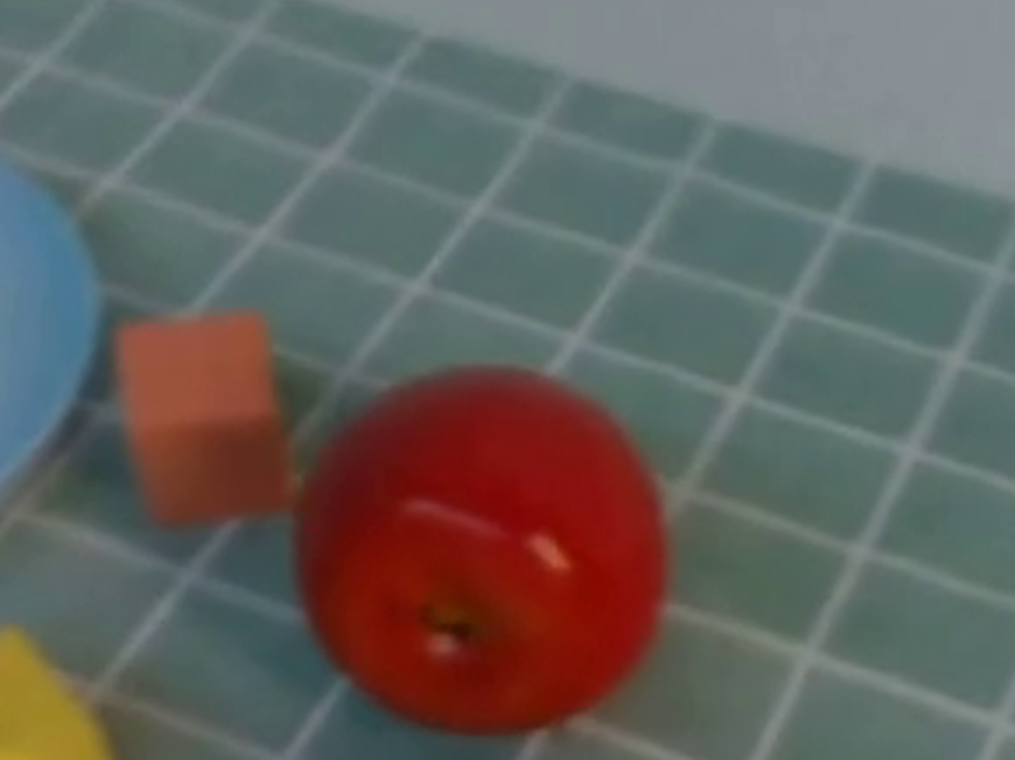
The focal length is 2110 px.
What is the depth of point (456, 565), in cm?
43.6
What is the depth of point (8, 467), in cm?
51.7
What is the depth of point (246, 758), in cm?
47.7
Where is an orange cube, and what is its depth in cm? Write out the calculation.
Position in the image: (208, 436)
Endpoints: (187, 321), (220, 518)
Size in the image = √((220 - 187)² + (518 - 321)²) = 200 px
Physical size ≈ 4.9 cm
Depth = focal length × physical size / size in the image = 2110 × 4.9 / 200 = 51.7 cm
